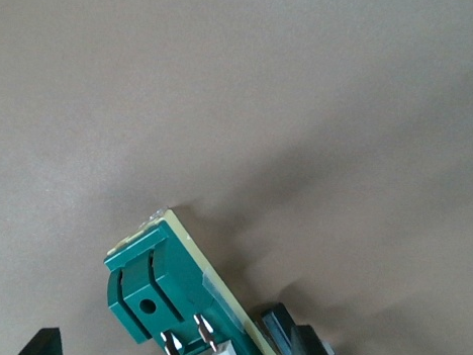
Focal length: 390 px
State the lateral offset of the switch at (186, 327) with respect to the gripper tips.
0.002 metres right
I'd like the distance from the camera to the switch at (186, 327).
About 0.209 metres
